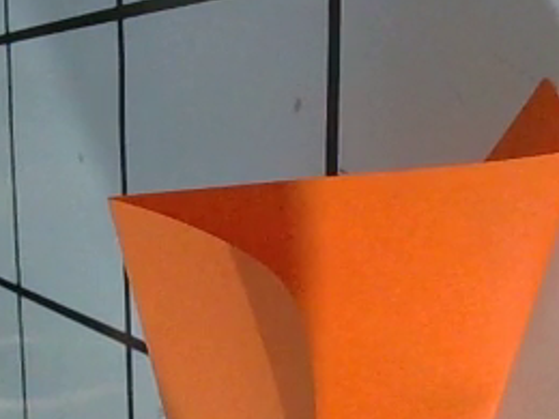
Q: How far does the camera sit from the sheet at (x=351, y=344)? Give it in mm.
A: around 114 mm
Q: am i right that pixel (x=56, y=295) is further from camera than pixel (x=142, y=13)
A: yep
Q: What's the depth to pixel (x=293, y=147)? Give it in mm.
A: around 192 mm
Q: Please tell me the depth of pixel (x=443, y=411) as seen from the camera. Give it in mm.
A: around 121 mm
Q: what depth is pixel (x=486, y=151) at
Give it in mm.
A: around 147 mm
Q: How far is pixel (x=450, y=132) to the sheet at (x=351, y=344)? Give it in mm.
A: around 55 mm
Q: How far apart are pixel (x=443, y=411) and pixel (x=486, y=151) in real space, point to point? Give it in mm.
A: around 48 mm
